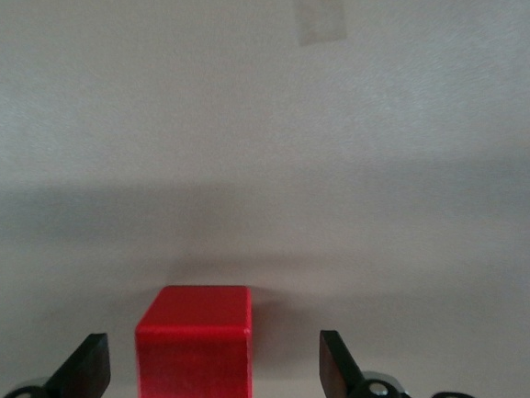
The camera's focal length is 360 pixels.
**Question:** Say the depth of the red block located at (192, 352).
**Answer:** Roughly 14.6 centimetres.

**Question:** State the lateral offset of the red block located at (192, 352) with respect to the gripper tips.
**Answer:** Best guess: 0.9 centimetres to the left.

